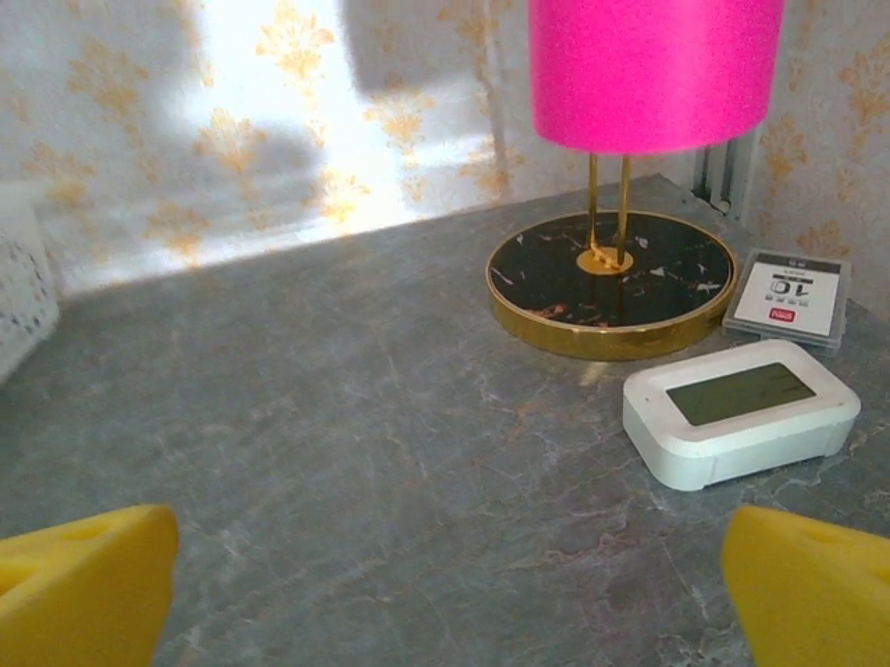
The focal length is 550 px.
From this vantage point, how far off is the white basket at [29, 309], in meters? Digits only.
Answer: 0.392
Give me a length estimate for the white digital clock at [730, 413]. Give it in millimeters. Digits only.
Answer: 91
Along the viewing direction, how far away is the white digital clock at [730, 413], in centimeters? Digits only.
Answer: 22.8
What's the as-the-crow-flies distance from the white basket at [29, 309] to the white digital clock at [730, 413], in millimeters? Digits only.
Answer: 458
